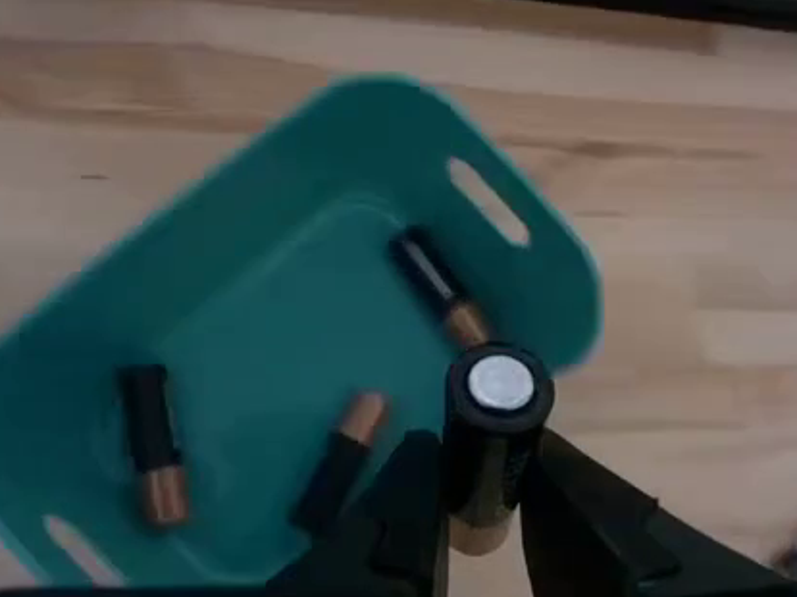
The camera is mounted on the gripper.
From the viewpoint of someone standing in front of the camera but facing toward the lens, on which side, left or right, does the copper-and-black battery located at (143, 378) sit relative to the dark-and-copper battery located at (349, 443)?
right
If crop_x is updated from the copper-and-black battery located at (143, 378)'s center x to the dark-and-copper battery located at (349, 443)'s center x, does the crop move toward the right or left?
right
